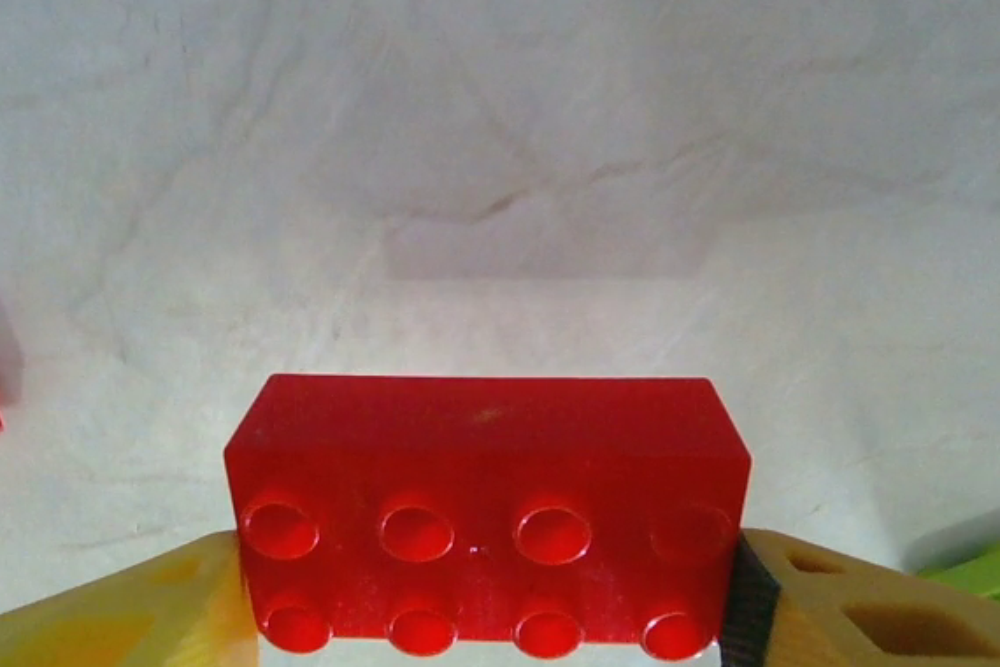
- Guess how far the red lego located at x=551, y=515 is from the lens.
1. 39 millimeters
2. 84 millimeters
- 2
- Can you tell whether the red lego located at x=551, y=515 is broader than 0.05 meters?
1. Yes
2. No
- 2
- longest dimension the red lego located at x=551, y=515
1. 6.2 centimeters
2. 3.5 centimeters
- 1
